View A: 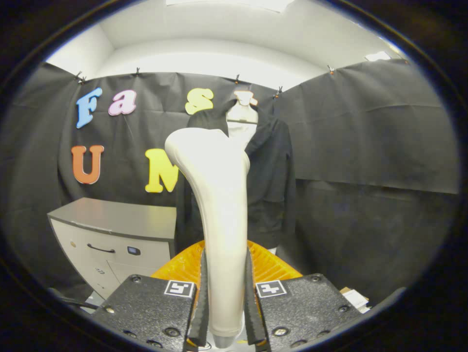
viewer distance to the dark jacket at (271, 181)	58.5 centimetres.
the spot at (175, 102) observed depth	90.0 centimetres.
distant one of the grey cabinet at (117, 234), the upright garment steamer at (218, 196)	The grey cabinet.
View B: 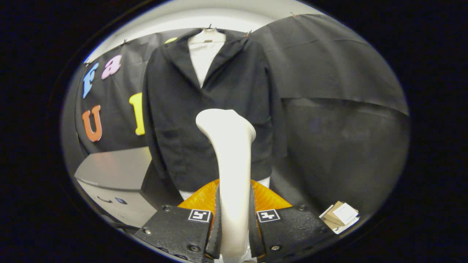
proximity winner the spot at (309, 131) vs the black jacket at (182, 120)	The black jacket at (182, 120).
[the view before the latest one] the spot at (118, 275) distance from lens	34.0 centimetres.
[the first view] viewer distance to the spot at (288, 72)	120.9 centimetres.
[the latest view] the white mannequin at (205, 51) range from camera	27.2 centimetres.
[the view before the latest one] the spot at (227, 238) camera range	10.8 centimetres.
